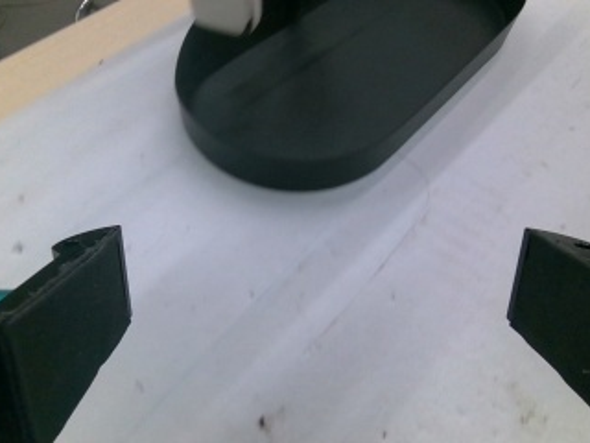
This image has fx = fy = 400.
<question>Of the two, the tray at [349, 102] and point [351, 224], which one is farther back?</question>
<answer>tray at [349, 102]</answer>
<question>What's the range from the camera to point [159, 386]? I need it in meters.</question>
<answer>0.175</answer>
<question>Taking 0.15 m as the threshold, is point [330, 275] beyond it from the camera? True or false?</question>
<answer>True</answer>
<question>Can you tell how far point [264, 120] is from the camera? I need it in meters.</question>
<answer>0.256</answer>
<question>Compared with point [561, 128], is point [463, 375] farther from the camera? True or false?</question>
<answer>False</answer>
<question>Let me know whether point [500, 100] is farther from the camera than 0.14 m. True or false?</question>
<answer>True</answer>
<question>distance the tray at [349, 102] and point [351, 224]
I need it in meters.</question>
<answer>0.094</answer>
